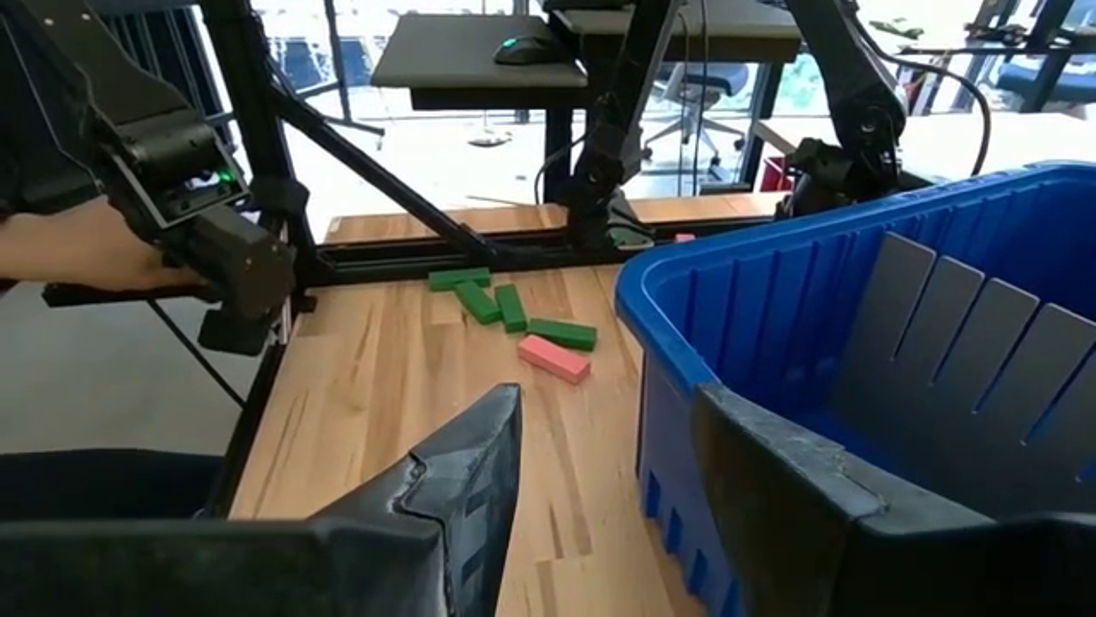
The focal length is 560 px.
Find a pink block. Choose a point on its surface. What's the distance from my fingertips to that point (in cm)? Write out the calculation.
Where the fingertips would meet: pixel (612, 403), depth ≈ 10.9 cm
Pink block: pixel (553, 359), depth ≈ 56.0 cm
Forward = object depth - fingertip depth = 56.0 - 10.9 = 45.1 cm
Right of the fingertips ≈ -1.5 cm
Down from the fingertips ≈ 3.2 cm
Distance = √(forward² + right² + down²) = √(45.1² + (-1.5)² + 3.2²) = 45.2 cm
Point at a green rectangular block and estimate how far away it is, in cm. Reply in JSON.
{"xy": [442, 281], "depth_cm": 67.1}
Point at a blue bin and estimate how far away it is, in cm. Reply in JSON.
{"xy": [737, 300], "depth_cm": 38.7}
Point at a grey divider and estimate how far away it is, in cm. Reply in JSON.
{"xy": [956, 369], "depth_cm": 39.1}
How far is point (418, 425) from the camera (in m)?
0.502
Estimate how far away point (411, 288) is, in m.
0.679
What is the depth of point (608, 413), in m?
0.519
